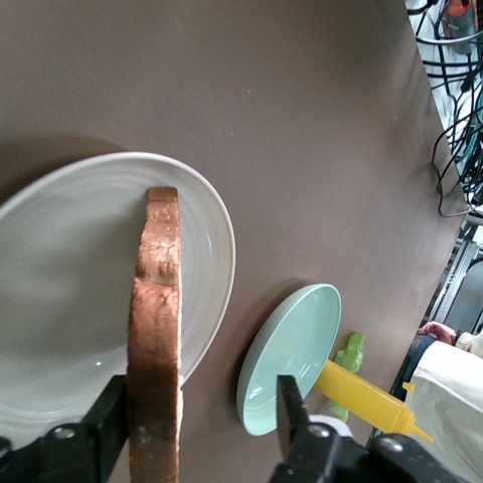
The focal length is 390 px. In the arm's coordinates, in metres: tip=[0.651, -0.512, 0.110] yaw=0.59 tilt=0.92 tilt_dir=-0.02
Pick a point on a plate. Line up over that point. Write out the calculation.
Plate: pixel (22, 339)
Going straight down, the gripper lands at: (72, 286)
Offset right in the image ~ -0.034 m
Offset up in the image ~ -0.017 m
Image right, in the arm's axes = (cos(yaw), sin(yaw)) = (cos(0.59), sin(0.59)) = (0.831, 0.556)
Image up, in the arm's axes = (-sin(yaw), cos(yaw)) = (-0.556, 0.831)
Move = offset right * image right + offset up * image up = -0.034 * (0.831, 0.556) + (-0.017) * (-0.556, 0.831) = (-0.019, -0.033) m
Target = tip + move = (0.651, -0.512) + (-0.019, -0.033) = (0.632, -0.545) m
Length of the move = sqrt((-0.019)**2 + (-0.033)**2) = 0.038 m
Already lined up (within 0.02 m)? 0.038 >= 0.02, so no
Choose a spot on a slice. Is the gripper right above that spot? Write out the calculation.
Slice: pixel (157, 292)
Going straight down, the gripper lands at: (72, 286)
Offset right in the image ~ -0.003 m
Offset up in the image ~ 0.046 m
Image right, in the arm's axes = (cos(yaw), sin(yaw)) = (cos(0.59), sin(0.59)) = (0.831, 0.556)
Image up, in the arm's axes = (-sin(yaw), cos(yaw)) = (-0.556, 0.831)
Move = offset right * image right + offset up * image up = -0.003 * (0.831, 0.556) + 0.046 * (-0.556, 0.831) = (-0.028, 0.037) m
Target = tip + move = (0.651, -0.512) + (-0.028, 0.037) = (0.623, -0.475) m
Length of the move = sqrt((-0.028)**2 + 0.037**2) = 0.046 m
Lined up (within 0.02 m)? 0.046 >= 0.02, so no
